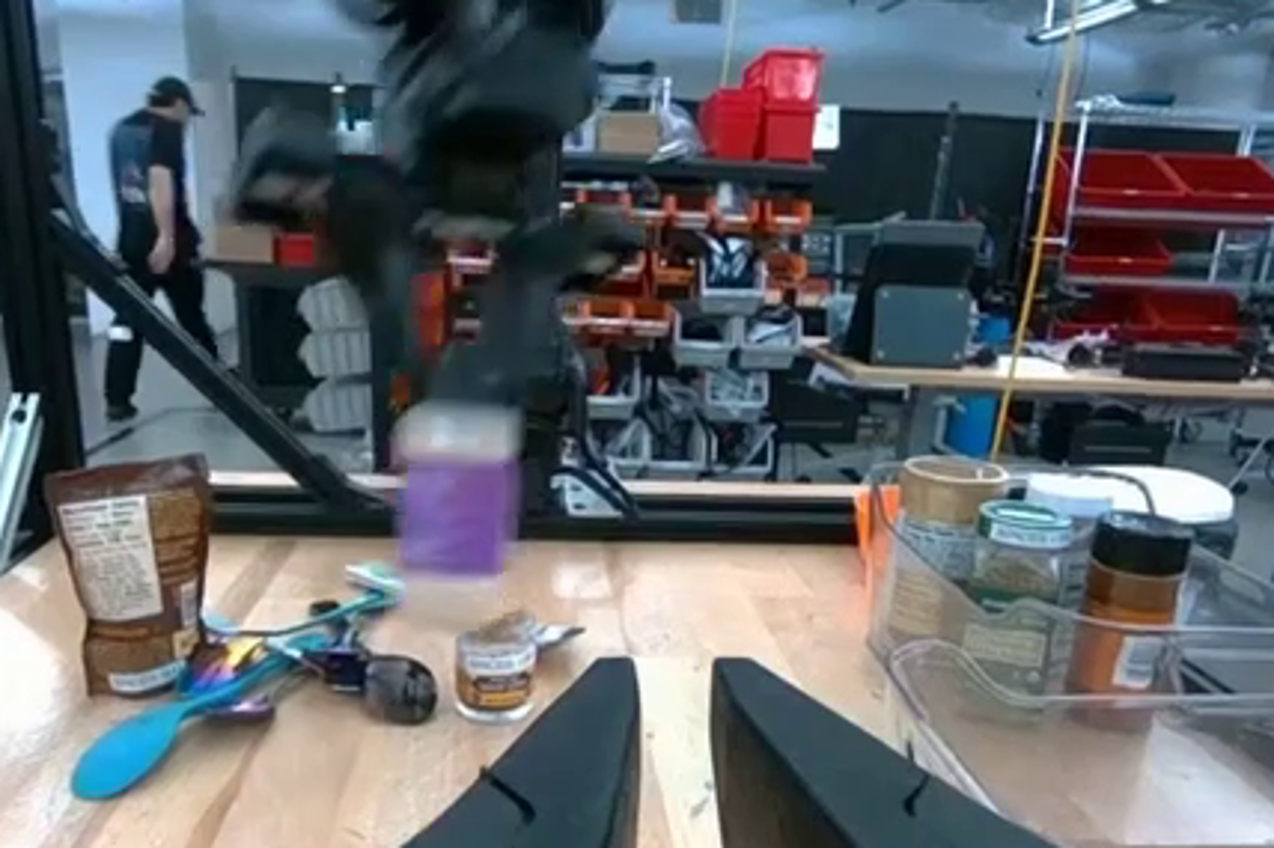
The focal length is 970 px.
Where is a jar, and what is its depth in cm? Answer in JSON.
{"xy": [1141, 543], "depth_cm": 44.9}
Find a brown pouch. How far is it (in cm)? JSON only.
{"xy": [129, 507], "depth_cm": 46.8}
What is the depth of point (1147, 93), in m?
4.541
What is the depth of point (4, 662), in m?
0.522
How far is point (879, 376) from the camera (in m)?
2.205
